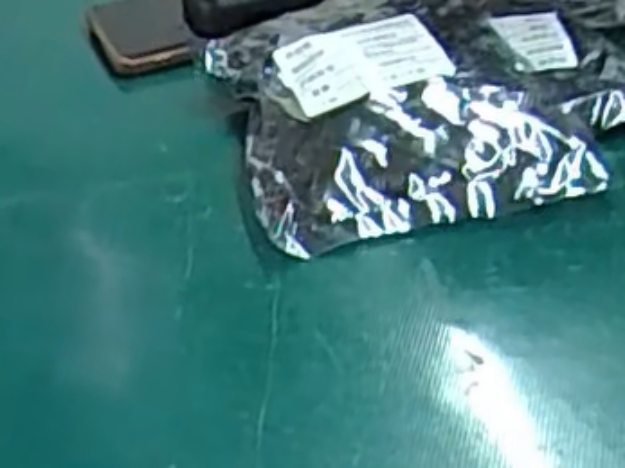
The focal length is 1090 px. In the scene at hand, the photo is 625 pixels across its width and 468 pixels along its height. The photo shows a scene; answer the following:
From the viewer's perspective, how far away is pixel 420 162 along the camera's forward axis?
0.449 metres

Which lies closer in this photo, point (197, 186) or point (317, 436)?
point (317, 436)

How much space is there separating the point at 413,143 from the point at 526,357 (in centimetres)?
11.8

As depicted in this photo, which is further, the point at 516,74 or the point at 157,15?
the point at 157,15

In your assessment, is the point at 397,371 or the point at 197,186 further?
the point at 197,186

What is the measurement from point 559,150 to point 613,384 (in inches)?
4.77

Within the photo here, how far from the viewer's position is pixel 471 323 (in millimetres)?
392

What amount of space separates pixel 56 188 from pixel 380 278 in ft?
0.509

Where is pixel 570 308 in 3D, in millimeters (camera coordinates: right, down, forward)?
(94, 27, 394)

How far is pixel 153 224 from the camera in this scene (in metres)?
0.458

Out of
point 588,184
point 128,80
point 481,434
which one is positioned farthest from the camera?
point 128,80

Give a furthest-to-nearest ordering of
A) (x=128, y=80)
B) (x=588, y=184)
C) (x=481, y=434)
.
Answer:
(x=128, y=80)
(x=588, y=184)
(x=481, y=434)

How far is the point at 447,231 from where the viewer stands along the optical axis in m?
0.434

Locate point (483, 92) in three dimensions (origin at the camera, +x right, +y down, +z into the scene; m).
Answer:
(0.074, -0.061, 0.468)

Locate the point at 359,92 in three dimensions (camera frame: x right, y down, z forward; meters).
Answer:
(0.020, -0.061, 0.471)

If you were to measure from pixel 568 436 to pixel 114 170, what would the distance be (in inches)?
9.72

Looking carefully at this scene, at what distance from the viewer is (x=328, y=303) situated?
40.8 cm

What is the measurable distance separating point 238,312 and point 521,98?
6.34 inches

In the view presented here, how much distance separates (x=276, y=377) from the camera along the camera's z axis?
0.379 meters

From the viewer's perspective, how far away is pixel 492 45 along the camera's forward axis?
19.50 inches

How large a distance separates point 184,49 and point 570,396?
289 millimetres

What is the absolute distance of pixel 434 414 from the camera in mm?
356

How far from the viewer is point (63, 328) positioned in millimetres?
411
